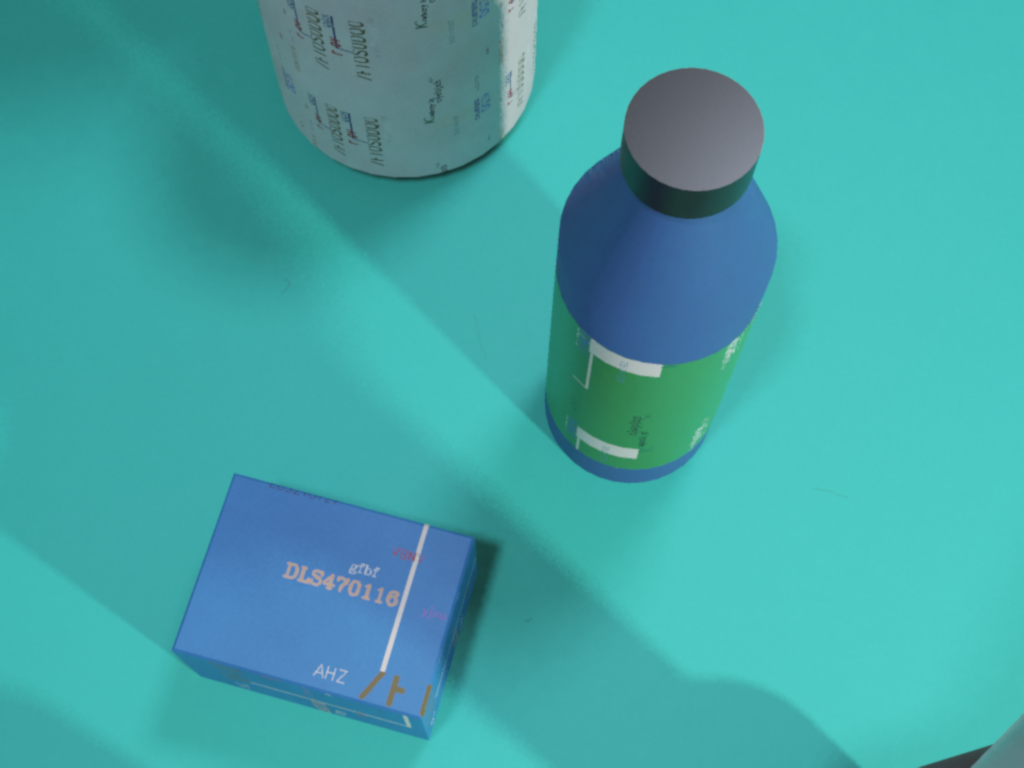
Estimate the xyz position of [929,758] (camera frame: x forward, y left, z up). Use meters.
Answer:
(0.443, -0.124, -0.111)

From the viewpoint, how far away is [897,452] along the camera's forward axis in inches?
18.75

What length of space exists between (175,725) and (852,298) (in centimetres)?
25.4

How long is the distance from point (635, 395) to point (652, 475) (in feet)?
0.246

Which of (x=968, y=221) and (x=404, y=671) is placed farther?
(x=968, y=221)

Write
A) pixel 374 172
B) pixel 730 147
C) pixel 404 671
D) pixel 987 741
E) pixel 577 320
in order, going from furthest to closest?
pixel 374 172 > pixel 987 741 > pixel 404 671 > pixel 577 320 > pixel 730 147

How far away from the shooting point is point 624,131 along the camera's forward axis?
12.54 inches

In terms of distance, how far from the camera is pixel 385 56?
0.434 metres

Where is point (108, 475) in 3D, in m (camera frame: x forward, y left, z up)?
(0.471, 0.127, -0.029)

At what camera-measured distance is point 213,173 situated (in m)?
0.509

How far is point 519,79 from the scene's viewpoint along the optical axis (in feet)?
1.601

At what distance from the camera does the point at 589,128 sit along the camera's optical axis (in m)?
0.516

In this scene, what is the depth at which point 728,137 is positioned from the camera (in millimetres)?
318

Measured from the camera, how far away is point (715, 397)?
0.421 meters

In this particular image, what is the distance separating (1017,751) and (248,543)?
251 millimetres

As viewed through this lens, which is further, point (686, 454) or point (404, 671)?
point (686, 454)

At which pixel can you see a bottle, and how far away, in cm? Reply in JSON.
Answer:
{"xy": [658, 278], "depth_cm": 34.5}

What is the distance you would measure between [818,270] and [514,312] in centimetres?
10.2
